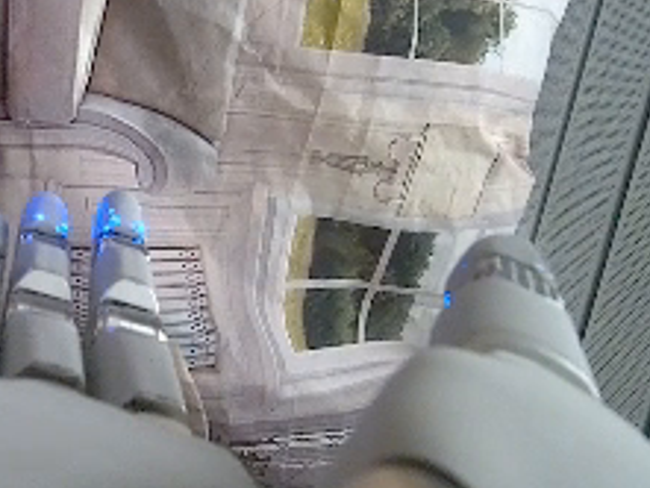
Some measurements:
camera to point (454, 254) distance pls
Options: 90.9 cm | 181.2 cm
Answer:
90.9 cm
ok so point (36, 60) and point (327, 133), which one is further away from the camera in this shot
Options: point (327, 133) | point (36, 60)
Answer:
point (327, 133)
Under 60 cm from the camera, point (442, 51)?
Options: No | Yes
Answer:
No
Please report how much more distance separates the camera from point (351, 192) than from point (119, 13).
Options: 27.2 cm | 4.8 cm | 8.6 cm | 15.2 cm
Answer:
15.2 cm
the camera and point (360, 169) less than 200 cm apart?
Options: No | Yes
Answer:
Yes
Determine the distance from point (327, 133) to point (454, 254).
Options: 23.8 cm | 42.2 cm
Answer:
23.8 cm
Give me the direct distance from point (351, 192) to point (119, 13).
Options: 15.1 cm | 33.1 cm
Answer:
33.1 cm
